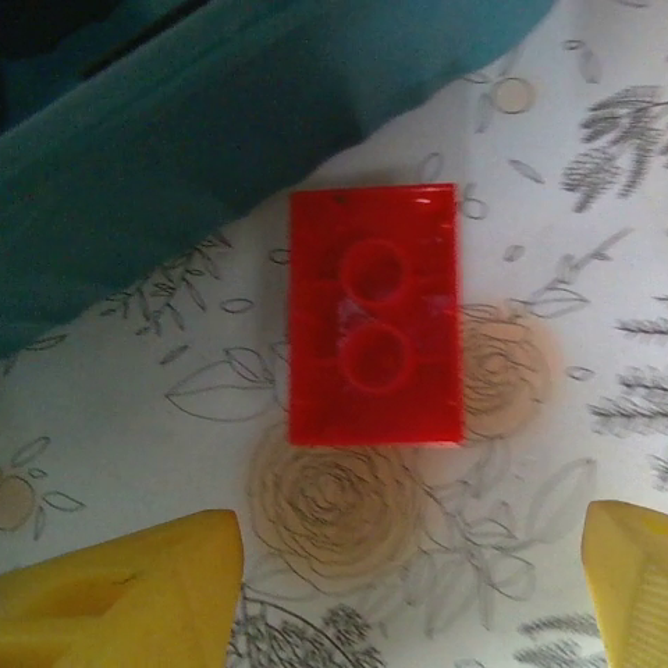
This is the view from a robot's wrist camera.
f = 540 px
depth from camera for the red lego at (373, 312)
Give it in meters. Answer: 0.100 meters
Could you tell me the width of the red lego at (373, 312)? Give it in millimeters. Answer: 31 millimeters
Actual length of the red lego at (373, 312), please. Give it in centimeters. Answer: 4.7 centimeters
